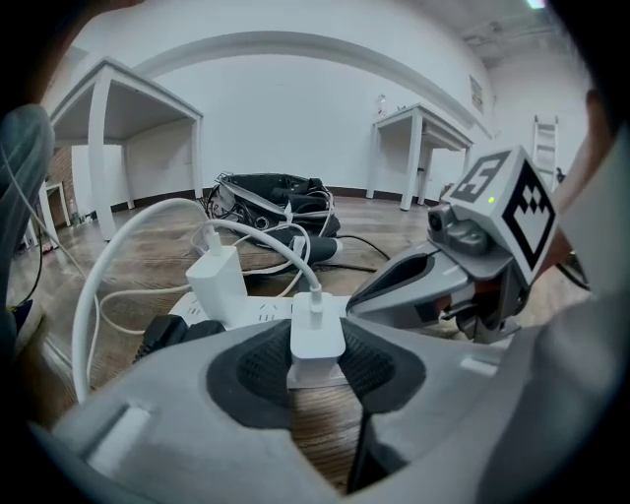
* **the small white charger near (317, 334) depth (from camera):** 9 centimetres
* **the larger white adapter near (219, 284) camera range:** 10 centimetres
* **the point at (431, 319) depth:** 9 centimetres
* **farther from lens, the point at (345, 174) or the point at (371, 360):** The point at (345, 174)
* **the point at (236, 279) camera depth:** 14 centimetres
* **the point at (268, 284) distance from lens:** 23 centimetres
